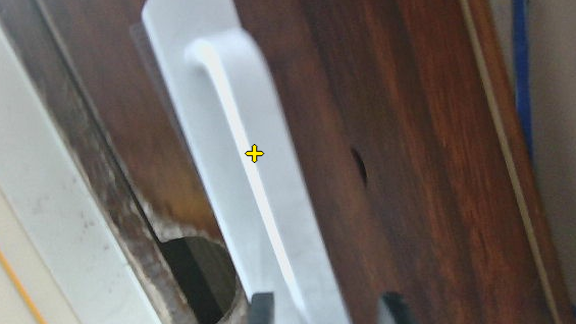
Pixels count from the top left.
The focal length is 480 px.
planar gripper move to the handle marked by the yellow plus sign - Left by 24 millimetres and up by 51 millimetres
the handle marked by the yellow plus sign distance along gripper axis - 7 millimetres
